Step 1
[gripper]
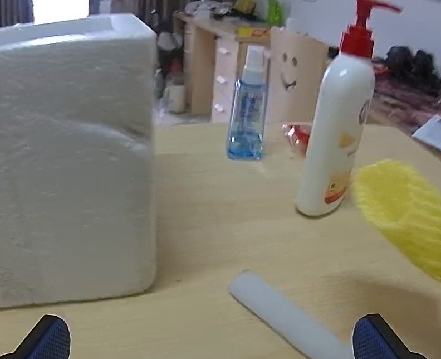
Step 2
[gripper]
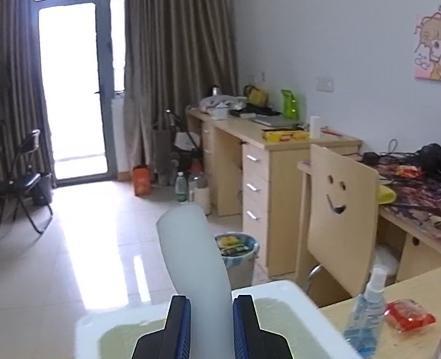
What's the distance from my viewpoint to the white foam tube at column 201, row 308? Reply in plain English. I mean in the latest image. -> The distance from the camera to the white foam tube at column 201, row 308 is 0.115 metres.
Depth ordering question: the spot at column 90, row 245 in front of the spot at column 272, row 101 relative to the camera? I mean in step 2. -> yes
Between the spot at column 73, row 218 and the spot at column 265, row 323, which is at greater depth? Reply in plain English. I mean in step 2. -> Checking the spot at column 73, row 218 against the spot at column 265, row 323, the farther from the camera turns out to be the spot at column 73, row 218.
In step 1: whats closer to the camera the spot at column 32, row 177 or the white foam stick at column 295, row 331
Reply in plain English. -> Between the spot at column 32, row 177 and the white foam stick at column 295, row 331, the lens is nearest to the spot at column 32, row 177.
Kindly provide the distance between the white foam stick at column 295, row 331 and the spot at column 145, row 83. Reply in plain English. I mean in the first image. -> The 3D distance between the white foam stick at column 295, row 331 and the spot at column 145, row 83 comes to 0.162 metres.
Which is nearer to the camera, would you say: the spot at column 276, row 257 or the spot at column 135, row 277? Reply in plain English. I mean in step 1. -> Measured from the camera, the closer of the spot at column 276, row 257 and the spot at column 135, row 277 is the spot at column 135, row 277.
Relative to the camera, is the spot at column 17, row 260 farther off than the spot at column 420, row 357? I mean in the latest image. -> yes
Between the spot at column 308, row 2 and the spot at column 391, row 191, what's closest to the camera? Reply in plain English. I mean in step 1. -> In the depth comparison of the spot at column 308, row 2 and the spot at column 391, row 191, the closer one is the spot at column 391, row 191.
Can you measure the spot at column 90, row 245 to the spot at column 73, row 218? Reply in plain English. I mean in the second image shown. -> The segment joining the spot at column 90, row 245 and the spot at column 73, row 218 has a length of 0.527 metres.
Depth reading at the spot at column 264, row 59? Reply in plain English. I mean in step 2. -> Judging by eye, the spot at column 264, row 59 is 2.830 metres from the camera.
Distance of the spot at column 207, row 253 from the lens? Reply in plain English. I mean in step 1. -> The estimated depth of the spot at column 207, row 253 from the camera is 0.255 metres.
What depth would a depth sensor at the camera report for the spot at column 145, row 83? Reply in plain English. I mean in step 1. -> The camera's distance to the spot at column 145, row 83 comes out to 0.147 metres.
